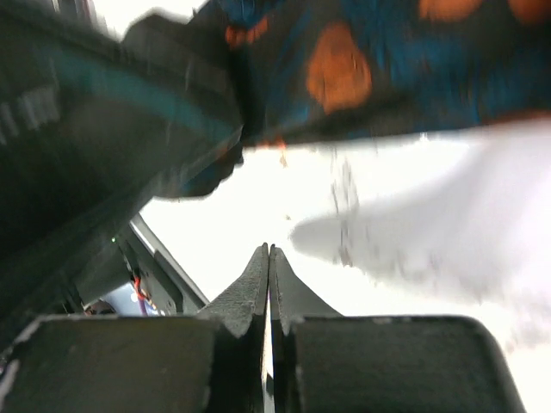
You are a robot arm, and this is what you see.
Tell me the distance between the camera and point (455,126).

7.6 cm

How much is the distance from point (463,198) to point (455,126)?

2.1 cm

How long would a straight line from point (548,222) to point (355,170) be?

5.1 cm

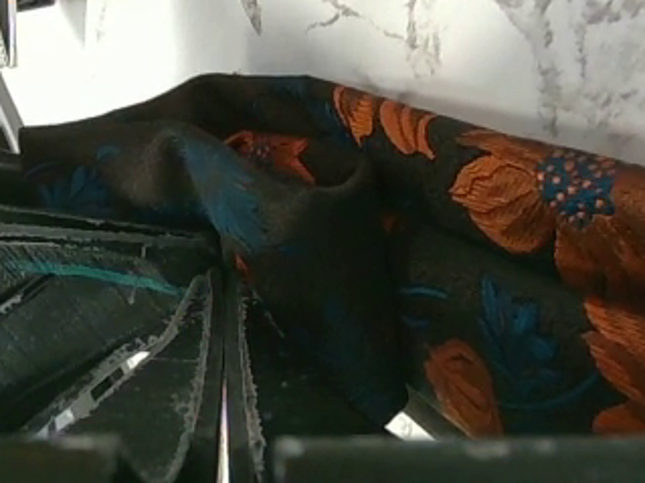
Tell me the distance between the camera and point (318,328).

12.4 cm

How much is the distance from point (203,235) to point (122,215)?

1.8 cm

How long would a straight line from point (334,290) to point (158,380) be?

3.6 cm

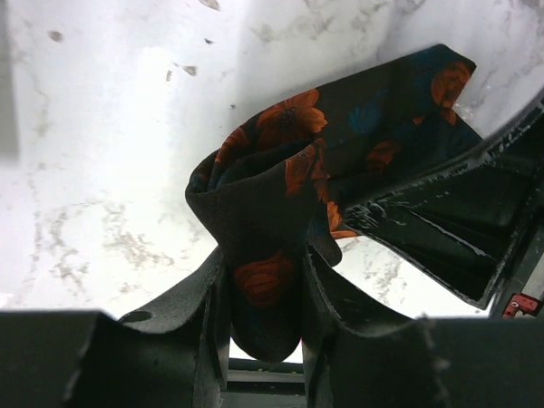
Tell me the distance between the camera and point (170,0).

16.7 cm

How much is the distance from point (490,262) to point (238,367)?

18.5 cm

How long would a straight line from point (442,70) to point (413,81) be?

1.6 cm

